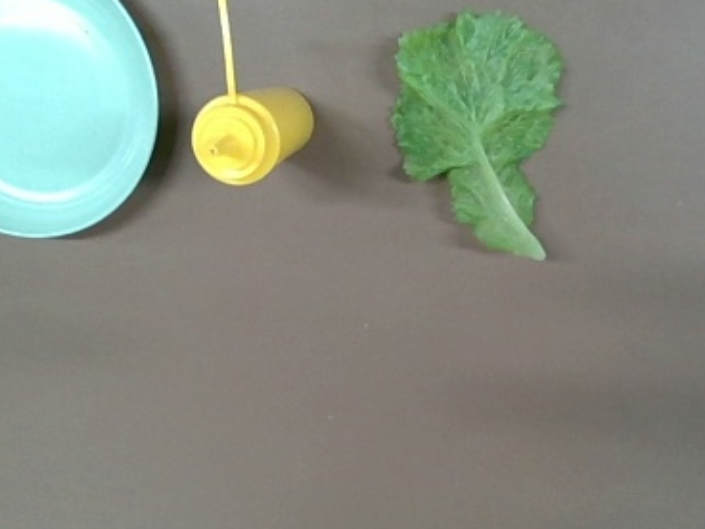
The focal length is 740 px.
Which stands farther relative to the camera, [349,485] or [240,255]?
[349,485]

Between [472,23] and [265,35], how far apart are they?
14.1cm

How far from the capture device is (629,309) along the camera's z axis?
545mm

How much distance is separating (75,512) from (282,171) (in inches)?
13.75

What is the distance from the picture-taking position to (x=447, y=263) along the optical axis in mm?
549

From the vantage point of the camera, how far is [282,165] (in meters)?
0.542

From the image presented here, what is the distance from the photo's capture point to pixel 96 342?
0.589 metres

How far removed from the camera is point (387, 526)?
608mm

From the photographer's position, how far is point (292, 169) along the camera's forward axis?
54.2 cm

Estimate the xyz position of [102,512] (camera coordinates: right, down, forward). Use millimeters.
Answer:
(-215, 213, 628)

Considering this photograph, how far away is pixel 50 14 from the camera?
1.717ft

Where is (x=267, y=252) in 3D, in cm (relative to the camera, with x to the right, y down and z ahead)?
(-6.4, -0.9, 55.9)

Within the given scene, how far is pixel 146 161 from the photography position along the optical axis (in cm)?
52.3

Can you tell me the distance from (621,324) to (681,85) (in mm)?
174

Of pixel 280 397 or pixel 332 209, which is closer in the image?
pixel 332 209

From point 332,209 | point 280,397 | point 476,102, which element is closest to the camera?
point 476,102

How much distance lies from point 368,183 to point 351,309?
0.097m
